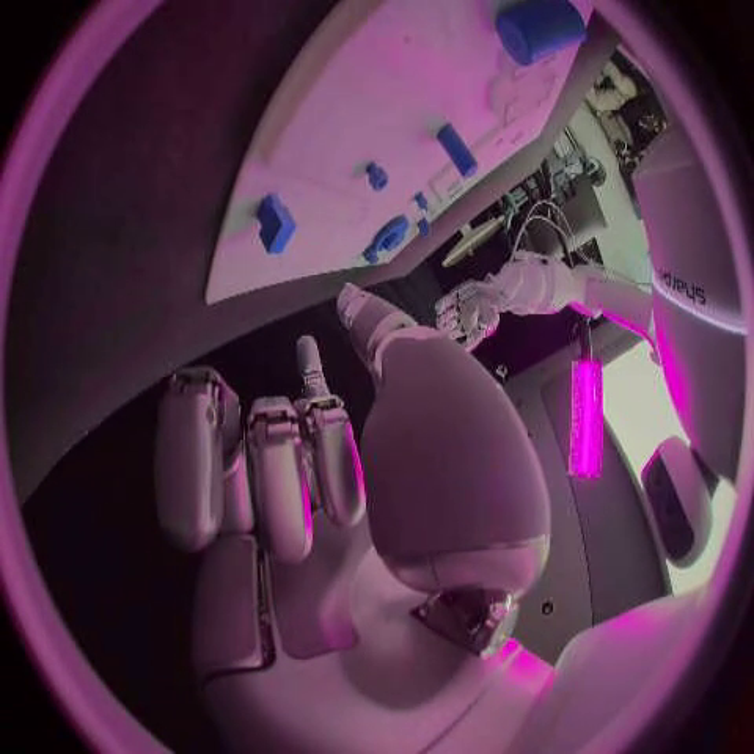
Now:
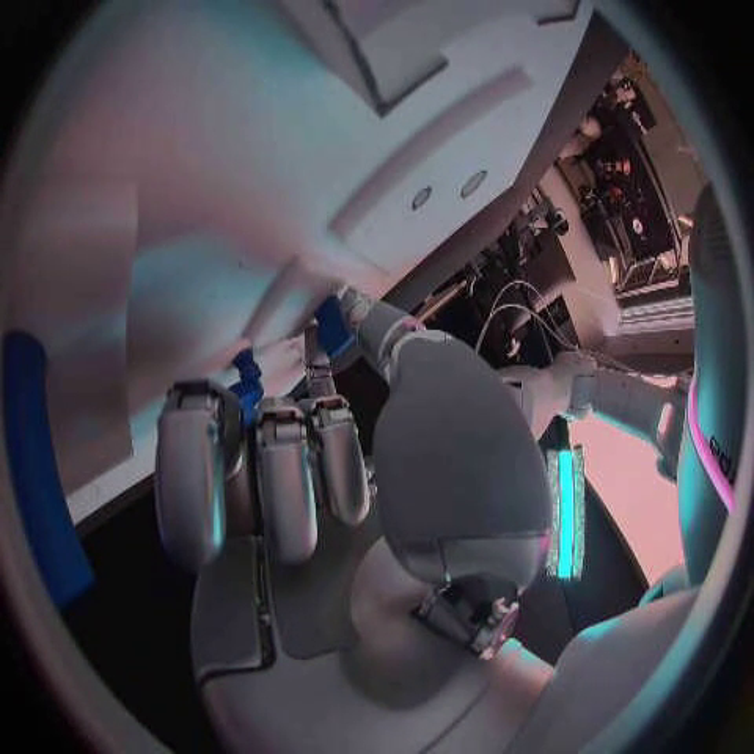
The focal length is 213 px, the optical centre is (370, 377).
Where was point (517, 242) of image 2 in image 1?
[550, 179]
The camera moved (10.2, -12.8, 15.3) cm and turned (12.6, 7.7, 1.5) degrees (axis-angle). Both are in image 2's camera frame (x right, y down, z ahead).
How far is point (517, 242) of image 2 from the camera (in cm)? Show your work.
Match in image 1: (550, 179)
Lens distortion: too large to triangulate
Depth ≈ 49.5 cm
